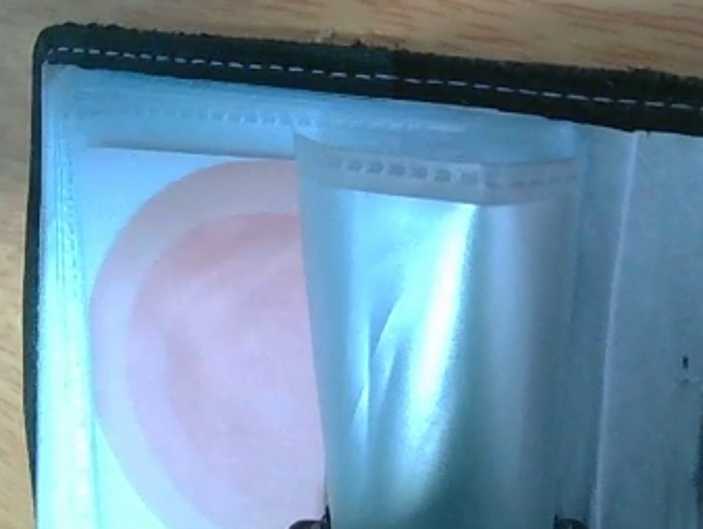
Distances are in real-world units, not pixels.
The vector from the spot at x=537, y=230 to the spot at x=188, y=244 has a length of 1.6 in.
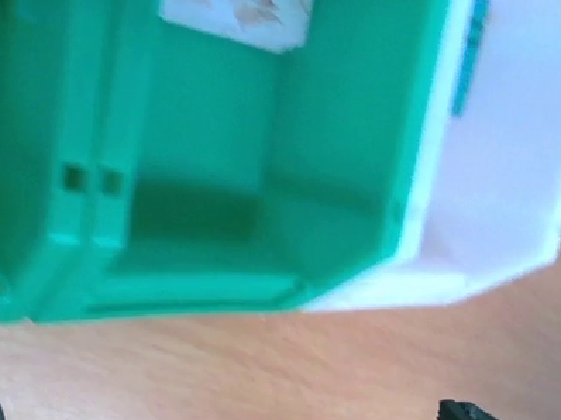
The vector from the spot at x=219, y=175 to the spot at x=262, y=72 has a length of 2.0 in.
